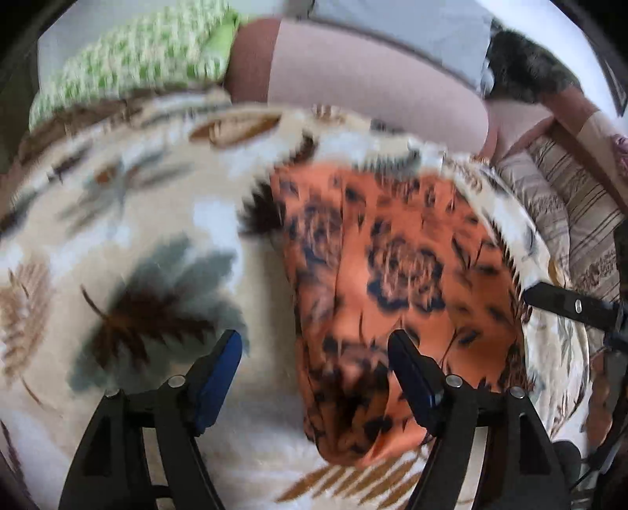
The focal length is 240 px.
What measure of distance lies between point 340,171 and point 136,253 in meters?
0.190

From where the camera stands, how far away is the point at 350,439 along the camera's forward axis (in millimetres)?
85

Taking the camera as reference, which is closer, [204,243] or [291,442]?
[291,442]

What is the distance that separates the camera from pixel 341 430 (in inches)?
3.58

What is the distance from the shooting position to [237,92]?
1.208 ft

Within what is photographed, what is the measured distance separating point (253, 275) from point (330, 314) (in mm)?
79

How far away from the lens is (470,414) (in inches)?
2.03

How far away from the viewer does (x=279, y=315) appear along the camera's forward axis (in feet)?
0.536

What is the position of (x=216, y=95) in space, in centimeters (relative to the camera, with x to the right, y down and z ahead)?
(-17.9, -32.6, 33.7)

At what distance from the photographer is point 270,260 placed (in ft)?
0.610

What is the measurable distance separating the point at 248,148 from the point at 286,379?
266 millimetres

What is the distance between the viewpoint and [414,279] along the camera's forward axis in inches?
6.10

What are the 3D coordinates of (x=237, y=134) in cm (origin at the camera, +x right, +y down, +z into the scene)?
(-10.4, -18.7, 28.4)

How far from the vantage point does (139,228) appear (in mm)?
170

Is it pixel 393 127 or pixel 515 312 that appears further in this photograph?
pixel 393 127

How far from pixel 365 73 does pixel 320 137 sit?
9.46 inches

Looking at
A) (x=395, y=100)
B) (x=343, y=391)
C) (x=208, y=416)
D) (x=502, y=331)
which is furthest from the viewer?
(x=395, y=100)
